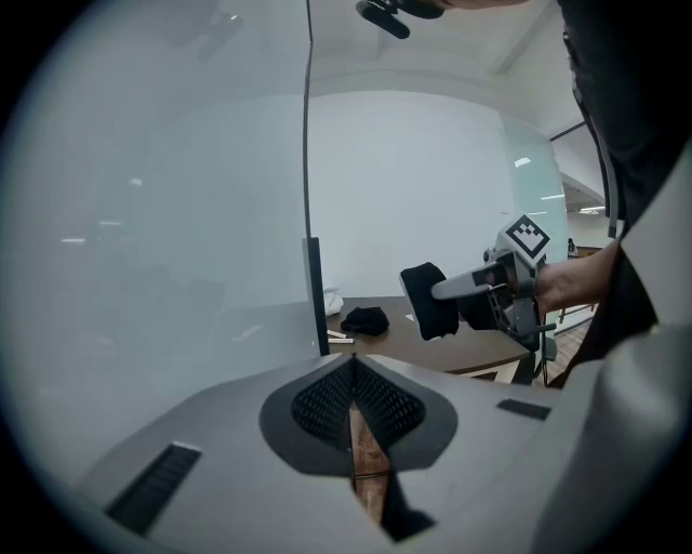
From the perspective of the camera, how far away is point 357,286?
1.243m

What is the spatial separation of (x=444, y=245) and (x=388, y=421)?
129.1 centimetres

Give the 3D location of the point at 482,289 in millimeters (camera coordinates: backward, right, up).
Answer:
(-176, 175, -19)

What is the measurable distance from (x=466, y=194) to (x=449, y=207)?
18.7cm

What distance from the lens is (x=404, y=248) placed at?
1.151 metres

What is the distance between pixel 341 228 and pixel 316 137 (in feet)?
2.655

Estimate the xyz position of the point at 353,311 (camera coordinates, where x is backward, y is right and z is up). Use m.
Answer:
(-0.928, 0.029, -0.212)

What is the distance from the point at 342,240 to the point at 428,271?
1.009 m

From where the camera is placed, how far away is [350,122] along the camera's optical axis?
1.018 metres

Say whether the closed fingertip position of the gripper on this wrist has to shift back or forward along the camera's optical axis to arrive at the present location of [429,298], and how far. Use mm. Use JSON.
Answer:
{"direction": "forward", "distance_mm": 106}

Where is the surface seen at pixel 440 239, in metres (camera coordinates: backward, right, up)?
(-1.101, 0.687, 0.260)

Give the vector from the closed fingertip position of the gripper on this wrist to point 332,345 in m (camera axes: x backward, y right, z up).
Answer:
(-0.517, -0.071, -0.235)

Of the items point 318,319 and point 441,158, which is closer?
point 318,319

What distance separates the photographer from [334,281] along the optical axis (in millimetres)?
1258

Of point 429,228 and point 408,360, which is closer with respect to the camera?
point 408,360

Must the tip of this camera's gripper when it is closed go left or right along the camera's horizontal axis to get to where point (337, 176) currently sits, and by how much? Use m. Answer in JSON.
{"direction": "left", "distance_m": 0.084}

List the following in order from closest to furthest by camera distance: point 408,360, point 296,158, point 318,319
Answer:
point 296,158
point 318,319
point 408,360

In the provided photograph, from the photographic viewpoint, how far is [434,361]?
47.1 cm

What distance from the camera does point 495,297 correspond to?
0.186 metres

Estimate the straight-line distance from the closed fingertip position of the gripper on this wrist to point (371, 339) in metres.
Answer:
0.601

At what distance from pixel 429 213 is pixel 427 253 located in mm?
295

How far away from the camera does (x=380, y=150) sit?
1032 mm

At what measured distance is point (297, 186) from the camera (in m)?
0.230

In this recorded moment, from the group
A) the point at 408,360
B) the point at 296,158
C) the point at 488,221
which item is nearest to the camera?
the point at 296,158

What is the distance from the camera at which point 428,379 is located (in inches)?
2.47

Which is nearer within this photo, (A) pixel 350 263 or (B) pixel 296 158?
(B) pixel 296 158

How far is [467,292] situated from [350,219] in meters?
1.075
